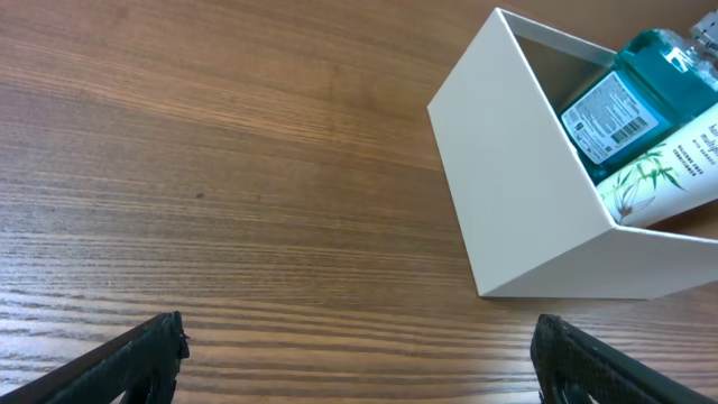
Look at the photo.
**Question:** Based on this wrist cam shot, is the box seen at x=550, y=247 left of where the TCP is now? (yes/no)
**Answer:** no

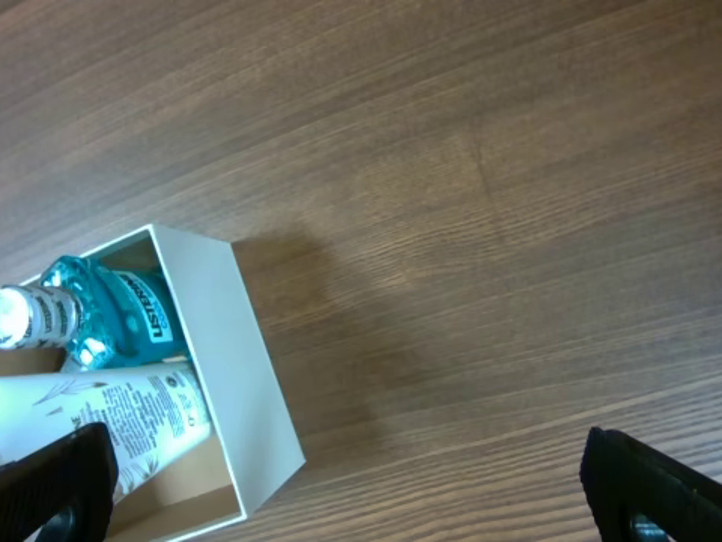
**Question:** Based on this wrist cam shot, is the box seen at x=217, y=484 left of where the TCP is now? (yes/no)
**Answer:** yes

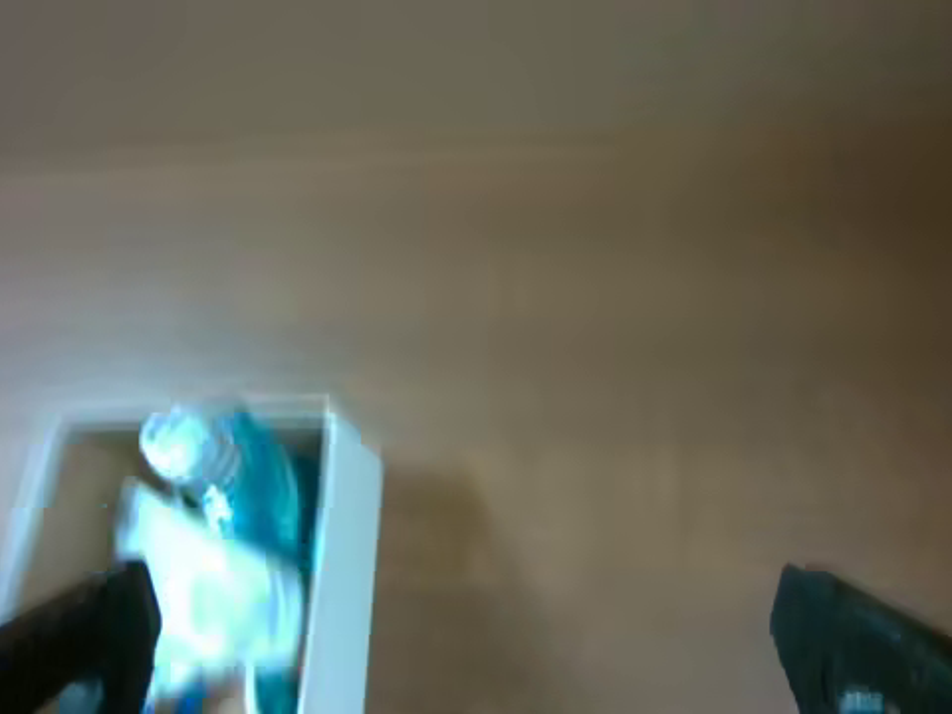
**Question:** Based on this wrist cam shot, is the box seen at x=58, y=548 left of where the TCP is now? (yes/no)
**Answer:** yes

